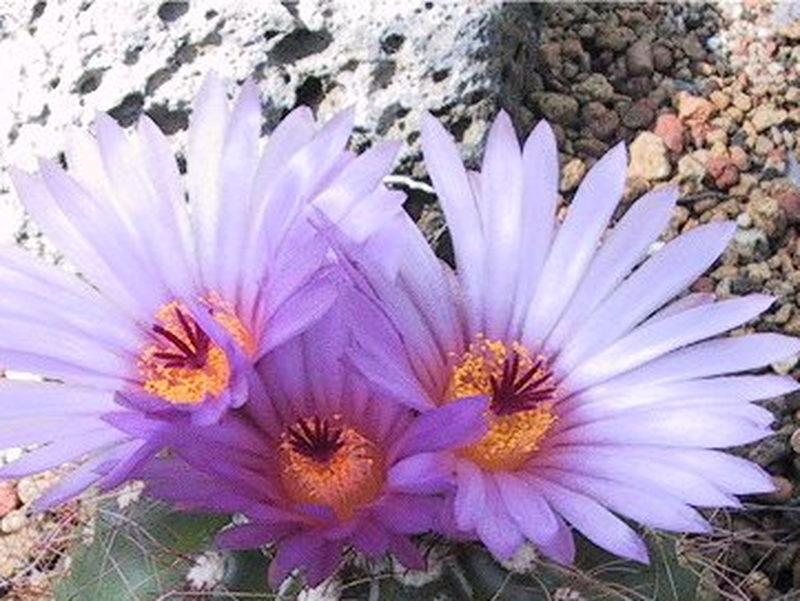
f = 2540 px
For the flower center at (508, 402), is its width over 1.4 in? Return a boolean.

false

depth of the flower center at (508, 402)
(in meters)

0.34 m

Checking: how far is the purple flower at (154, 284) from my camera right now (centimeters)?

35 cm

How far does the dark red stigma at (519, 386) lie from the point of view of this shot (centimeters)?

34 cm

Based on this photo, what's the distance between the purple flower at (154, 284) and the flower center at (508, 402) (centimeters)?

5 cm

